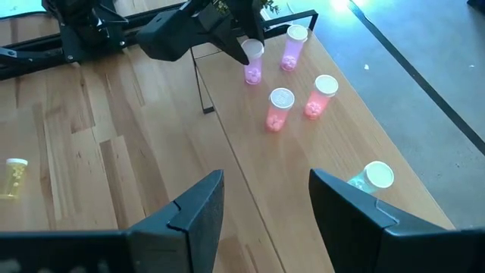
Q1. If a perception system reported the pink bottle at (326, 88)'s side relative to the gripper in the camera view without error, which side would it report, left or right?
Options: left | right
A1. right

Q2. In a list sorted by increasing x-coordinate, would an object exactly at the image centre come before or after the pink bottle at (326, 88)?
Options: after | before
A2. before

